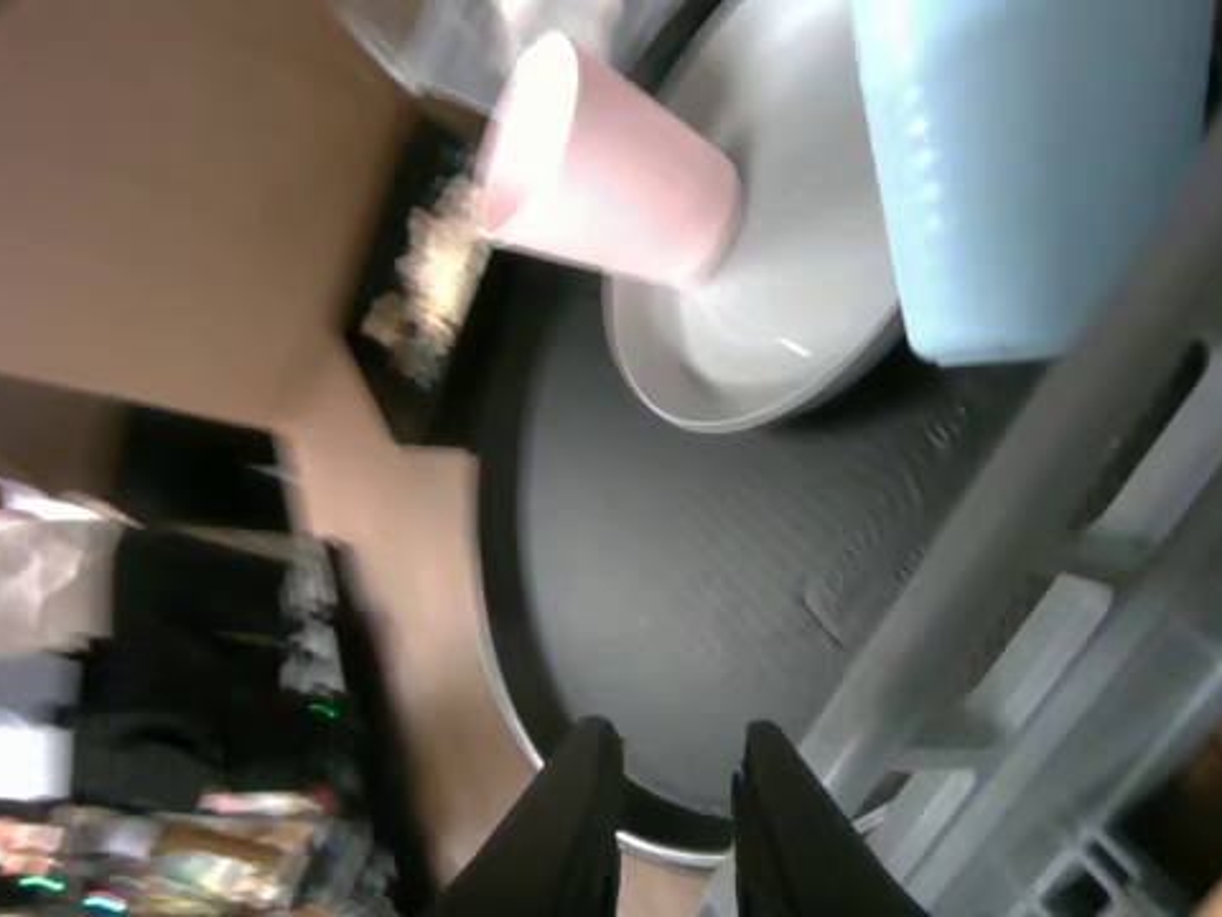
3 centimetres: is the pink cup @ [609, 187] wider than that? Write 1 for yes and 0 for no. 1
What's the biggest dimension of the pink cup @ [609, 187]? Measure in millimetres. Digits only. 104
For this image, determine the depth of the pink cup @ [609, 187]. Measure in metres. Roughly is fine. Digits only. 0.29
